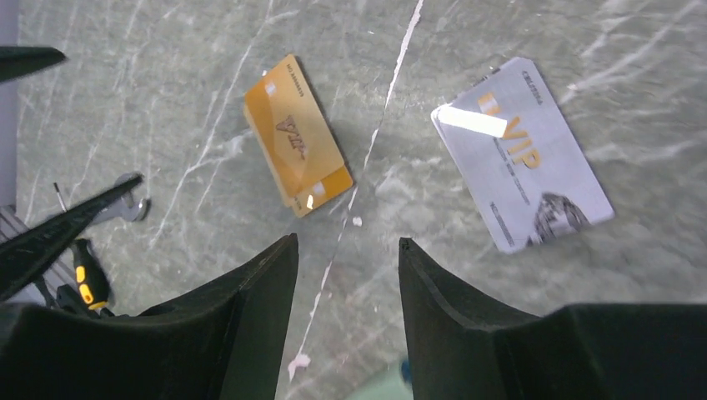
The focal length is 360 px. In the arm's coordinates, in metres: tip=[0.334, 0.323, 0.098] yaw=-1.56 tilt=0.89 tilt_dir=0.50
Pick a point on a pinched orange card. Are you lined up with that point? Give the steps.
Pinched orange card: at (281, 108)
Going straight down, the gripper lands at: (419, 216)
Error right in the image ≈ -0.100 m
Error up in the image ≈ 0.069 m
Image right, in the arm's axes = (cos(yaw), sin(yaw)) = (cos(-1.56), sin(-1.56)) = (0.011, -1.000)
Image up, in the arm's axes = (-sin(yaw), cos(yaw)) = (1.000, 0.011)
Move = error right * image right + error up * image up = -0.100 * (0.011, -1.000) + 0.069 * (1.000, 0.011) = (0.068, 0.101) m
New position = tip + move = (0.334, 0.323) + (0.068, 0.101) = (0.402, 0.424) m
Length of the move = sqrt(0.068^2 + 0.101^2) = 0.122 m
Lined up (within 0.02 m)? 0.122 >= 0.02, so no
